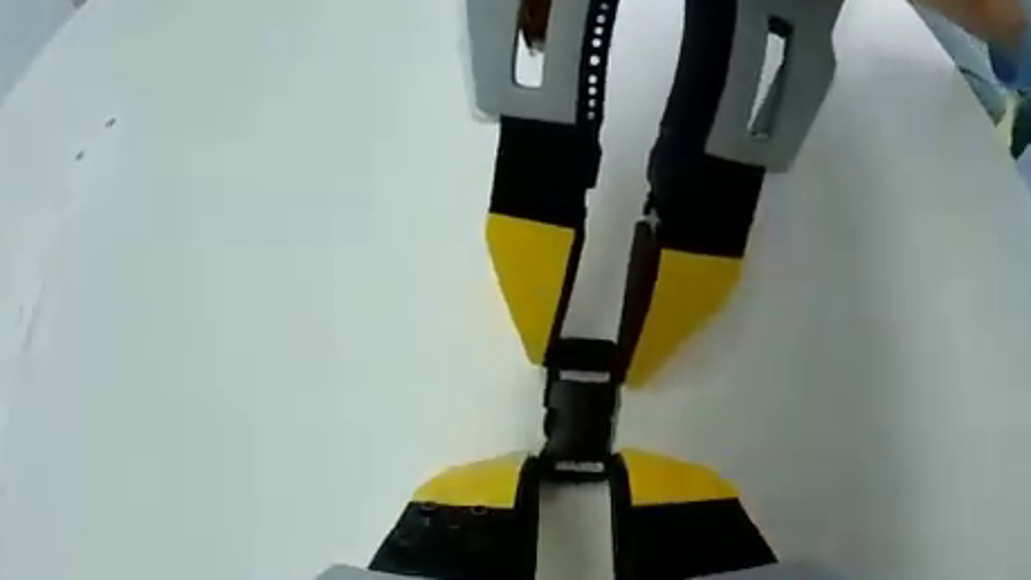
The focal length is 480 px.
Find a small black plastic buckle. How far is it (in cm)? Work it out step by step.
Location: (580, 387)
Edges: (545, 407), (617, 413)
Size in the image = sqrt((617 - 545)**2 + (413 - 407)**2) = 72 px
Real size ~ 2.0 cm
Depth = focal length * real size / size in the image = 480 * 2.0 / 72 = 13.3 cm
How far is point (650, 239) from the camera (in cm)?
10.7
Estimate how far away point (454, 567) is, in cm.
5.8
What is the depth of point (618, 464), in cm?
9.9
